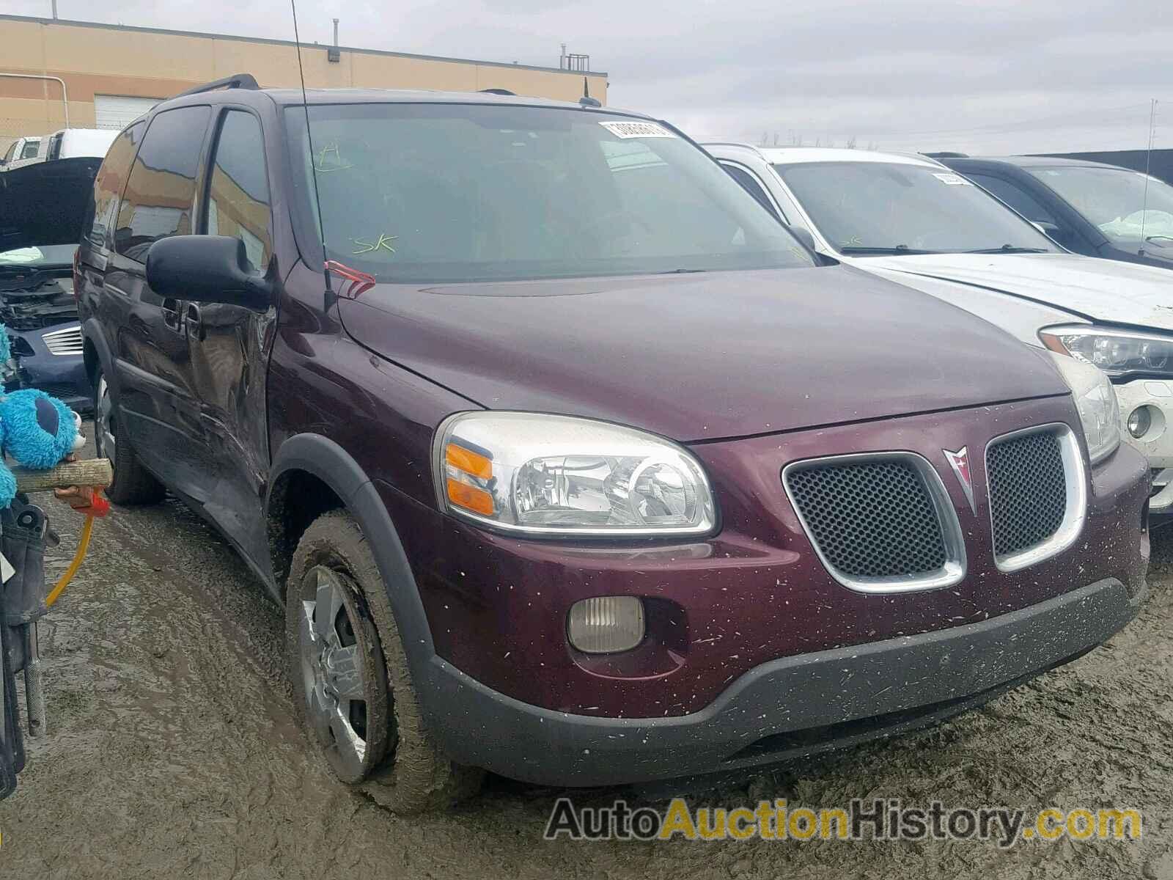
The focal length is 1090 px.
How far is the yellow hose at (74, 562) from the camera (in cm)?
315.8
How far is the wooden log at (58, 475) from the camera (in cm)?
251.0
